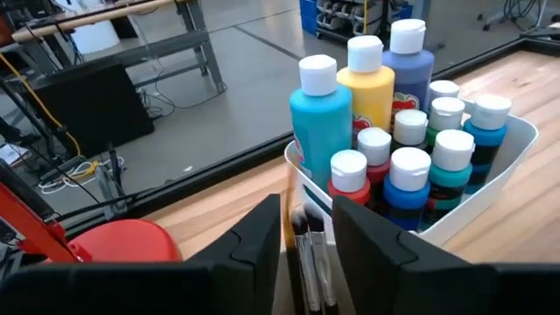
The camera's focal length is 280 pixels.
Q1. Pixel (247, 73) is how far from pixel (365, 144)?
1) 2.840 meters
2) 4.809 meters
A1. 1

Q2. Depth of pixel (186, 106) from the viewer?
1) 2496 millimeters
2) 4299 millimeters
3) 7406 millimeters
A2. 1

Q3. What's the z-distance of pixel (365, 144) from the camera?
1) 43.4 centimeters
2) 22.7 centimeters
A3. 2

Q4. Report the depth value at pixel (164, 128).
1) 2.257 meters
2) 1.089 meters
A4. 1

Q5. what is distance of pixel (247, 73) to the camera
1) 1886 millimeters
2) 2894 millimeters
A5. 2

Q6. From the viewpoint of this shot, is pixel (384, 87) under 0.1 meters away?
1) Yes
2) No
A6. 2

